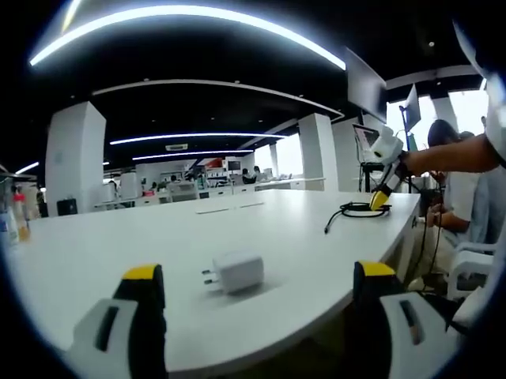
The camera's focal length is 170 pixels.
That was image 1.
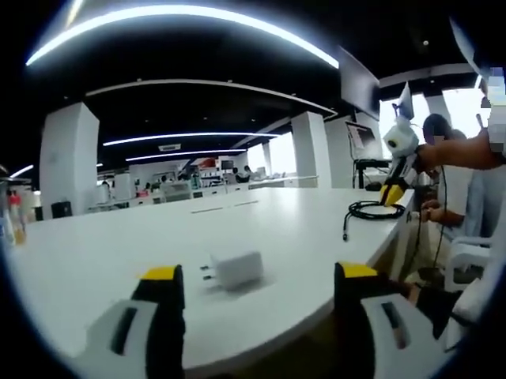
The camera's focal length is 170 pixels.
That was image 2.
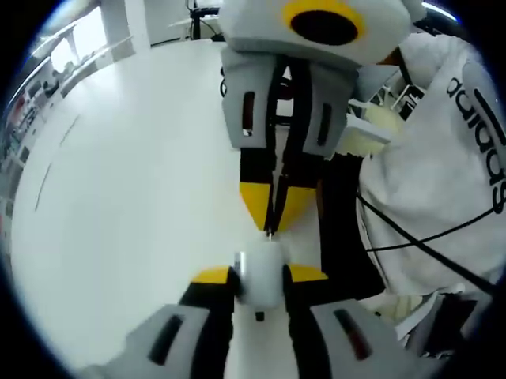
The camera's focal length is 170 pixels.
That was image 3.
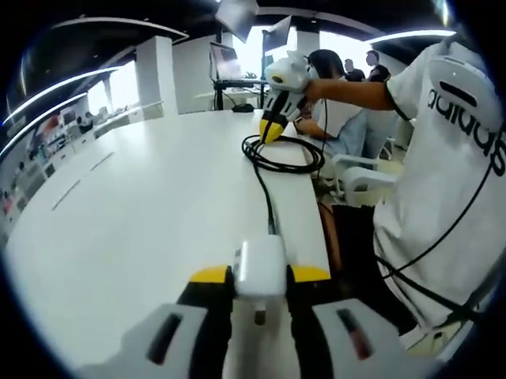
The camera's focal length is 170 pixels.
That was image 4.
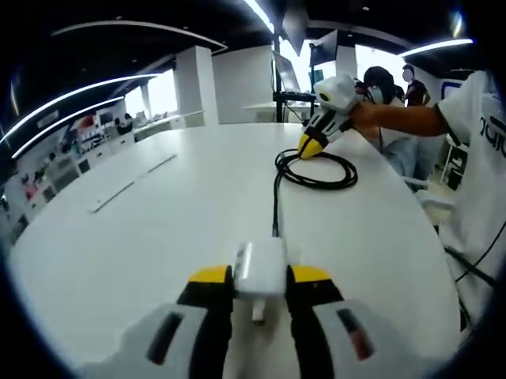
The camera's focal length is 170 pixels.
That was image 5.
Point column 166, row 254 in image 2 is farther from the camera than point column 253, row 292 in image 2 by 9.5 cm.
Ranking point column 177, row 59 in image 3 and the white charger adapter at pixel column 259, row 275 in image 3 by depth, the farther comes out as point column 177, row 59 in image 3.
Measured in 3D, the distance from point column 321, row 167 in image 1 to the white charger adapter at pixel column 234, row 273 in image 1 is 455.8 cm.
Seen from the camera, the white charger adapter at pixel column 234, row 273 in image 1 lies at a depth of 14.6 cm.
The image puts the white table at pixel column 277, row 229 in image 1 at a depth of 35.3 cm.
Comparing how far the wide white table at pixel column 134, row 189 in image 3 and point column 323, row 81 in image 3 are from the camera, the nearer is point column 323, row 81 in image 3.
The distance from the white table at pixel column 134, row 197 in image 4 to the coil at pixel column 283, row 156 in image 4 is 26.8 cm.
